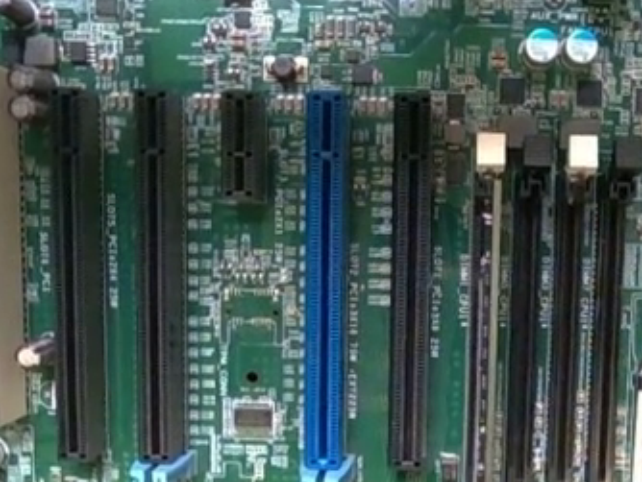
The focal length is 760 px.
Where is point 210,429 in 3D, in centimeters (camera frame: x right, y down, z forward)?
(-2.8, 4.9, 19.7)

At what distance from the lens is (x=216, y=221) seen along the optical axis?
7.72 inches

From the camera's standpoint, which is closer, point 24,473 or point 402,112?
point 402,112

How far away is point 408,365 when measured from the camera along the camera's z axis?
0.611 feet

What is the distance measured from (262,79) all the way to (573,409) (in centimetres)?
11.3

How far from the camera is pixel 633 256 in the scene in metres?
0.181

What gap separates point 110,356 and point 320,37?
0.314 feet

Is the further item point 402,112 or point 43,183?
point 43,183

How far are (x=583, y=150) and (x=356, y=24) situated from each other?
0.065 metres

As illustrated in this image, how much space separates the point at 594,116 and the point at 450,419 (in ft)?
0.276

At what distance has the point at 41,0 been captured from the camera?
201 millimetres

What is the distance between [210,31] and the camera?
7.71 inches

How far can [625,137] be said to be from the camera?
0.164 m

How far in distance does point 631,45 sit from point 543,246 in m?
0.054

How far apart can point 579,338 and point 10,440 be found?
0.487ft

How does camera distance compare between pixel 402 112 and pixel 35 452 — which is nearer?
pixel 402 112

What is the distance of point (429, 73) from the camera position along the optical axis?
18.8cm

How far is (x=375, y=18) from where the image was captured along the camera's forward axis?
0.190m

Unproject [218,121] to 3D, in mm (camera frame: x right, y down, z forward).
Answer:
(-25, -29, 195)

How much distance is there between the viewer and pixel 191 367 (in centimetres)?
19.8

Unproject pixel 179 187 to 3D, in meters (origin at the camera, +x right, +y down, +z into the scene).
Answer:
(-0.034, -0.013, 0.195)
